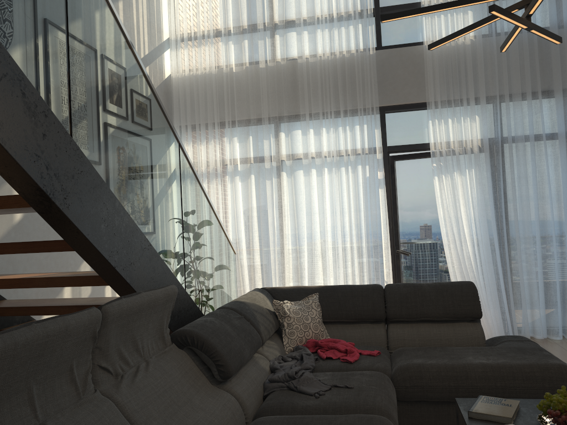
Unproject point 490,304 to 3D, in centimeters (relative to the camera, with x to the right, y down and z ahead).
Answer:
(202, 89, 479)

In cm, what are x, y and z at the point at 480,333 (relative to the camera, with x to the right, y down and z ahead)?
(133, 82, 330)

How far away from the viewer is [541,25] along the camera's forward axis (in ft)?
16.4

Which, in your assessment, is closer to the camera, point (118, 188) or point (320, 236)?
point (118, 188)

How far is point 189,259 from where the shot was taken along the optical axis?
9.71 ft

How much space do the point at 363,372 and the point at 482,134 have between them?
127 inches

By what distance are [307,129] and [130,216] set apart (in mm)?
3362

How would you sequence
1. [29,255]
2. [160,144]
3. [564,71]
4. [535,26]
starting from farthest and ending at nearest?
[564,71] > [29,255] > [160,144] > [535,26]

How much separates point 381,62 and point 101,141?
3.95 meters

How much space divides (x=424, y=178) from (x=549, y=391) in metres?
3.17

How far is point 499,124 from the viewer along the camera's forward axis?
4899 mm

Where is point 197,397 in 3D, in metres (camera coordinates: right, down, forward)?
(-0.36, 0.77, 2.06)

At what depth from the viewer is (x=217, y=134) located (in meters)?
5.43

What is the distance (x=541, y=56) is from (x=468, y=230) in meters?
1.95

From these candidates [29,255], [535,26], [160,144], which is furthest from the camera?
[29,255]

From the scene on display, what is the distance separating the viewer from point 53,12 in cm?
181

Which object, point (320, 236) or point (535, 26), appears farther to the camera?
point (320, 236)

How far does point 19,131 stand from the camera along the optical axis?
5.05 ft

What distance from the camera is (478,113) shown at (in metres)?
5.01

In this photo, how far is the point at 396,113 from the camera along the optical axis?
17.7 ft

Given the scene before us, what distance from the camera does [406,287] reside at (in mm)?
3587

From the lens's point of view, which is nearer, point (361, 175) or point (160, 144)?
point (160, 144)

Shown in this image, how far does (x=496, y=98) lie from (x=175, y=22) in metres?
3.59
